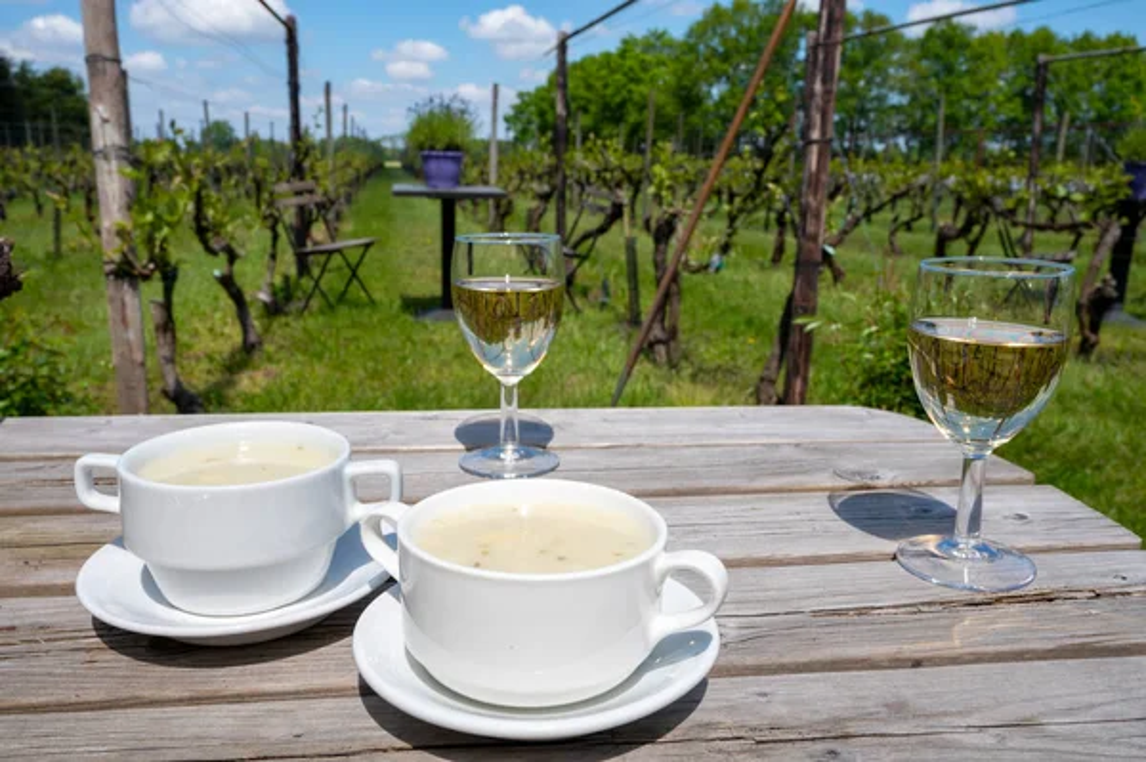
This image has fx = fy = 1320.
Prompt: Compute the real length of the white saucer seen at 530,722.
A. 0.13 m B. 0.06 m
Response: A

Prompt: I'm curious how long the wine glass seen at 984,392 is.
A. 0.17 m B. 0.37 m C. 0.25 m D. 0.11 m
Response: A

Prompt: Hey, how wide's the wine glass seen at 984,392?
A. 0.07 m B. 0.40 m C. 0.22 m D. 0.12 m
Response: A

